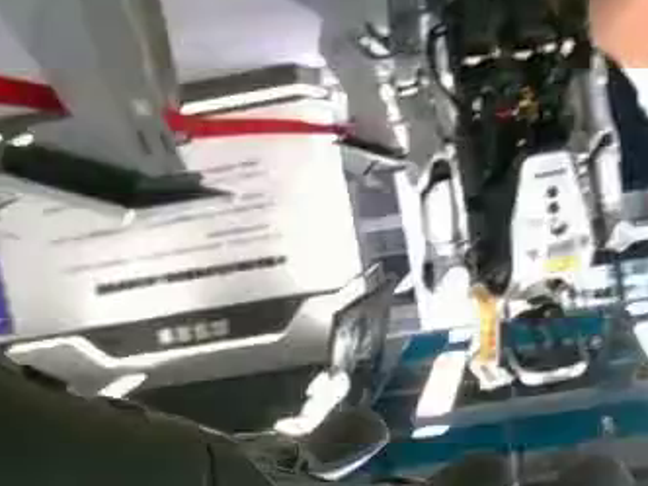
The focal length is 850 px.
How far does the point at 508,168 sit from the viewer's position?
224.5cm

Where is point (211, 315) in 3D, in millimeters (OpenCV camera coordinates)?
(-840, 567, 6846)

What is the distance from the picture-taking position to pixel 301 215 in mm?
6610

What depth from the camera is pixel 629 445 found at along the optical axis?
4195mm

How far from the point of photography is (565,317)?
238.5 centimetres

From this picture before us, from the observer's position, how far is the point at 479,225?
2291 mm

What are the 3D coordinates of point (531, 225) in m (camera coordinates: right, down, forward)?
(0.559, -0.047, 2.221)

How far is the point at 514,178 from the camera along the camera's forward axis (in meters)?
2.22

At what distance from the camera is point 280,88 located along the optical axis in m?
6.42

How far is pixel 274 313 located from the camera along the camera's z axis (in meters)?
6.72

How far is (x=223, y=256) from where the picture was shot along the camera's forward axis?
265.81 inches
